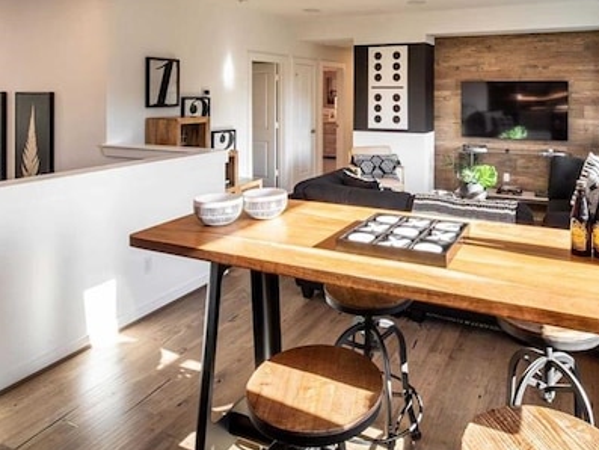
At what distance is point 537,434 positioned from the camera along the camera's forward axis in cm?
123

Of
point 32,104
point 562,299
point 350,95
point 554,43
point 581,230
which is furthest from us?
point 350,95

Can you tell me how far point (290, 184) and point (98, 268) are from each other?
4745 millimetres

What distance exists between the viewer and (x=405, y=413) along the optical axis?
2378mm

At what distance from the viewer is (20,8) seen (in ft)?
17.8

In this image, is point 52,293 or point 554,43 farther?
point 554,43

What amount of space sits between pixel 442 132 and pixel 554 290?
6752mm

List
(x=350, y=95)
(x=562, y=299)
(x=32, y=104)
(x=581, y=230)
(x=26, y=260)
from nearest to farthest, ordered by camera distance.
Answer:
(x=562, y=299)
(x=581, y=230)
(x=26, y=260)
(x=32, y=104)
(x=350, y=95)

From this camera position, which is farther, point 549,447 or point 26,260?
point 26,260

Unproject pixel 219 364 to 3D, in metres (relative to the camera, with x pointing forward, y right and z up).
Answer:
(3.06, -0.44, -0.78)

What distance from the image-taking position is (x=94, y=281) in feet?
11.1

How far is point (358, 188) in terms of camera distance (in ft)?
13.1

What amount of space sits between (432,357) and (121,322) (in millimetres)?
2006

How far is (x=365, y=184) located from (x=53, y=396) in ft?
8.06

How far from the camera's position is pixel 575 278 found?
4.17ft

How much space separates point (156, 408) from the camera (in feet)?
8.86

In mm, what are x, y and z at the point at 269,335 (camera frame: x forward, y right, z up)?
(2188, -114, -449)

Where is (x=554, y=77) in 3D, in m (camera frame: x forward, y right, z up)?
(6.65, 3.50, 2.01)

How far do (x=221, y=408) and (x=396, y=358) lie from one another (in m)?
1.06

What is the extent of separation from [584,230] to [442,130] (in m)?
6.46

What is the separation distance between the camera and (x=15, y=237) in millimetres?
2897

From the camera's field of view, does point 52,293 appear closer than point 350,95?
Yes

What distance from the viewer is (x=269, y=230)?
5.97 feet
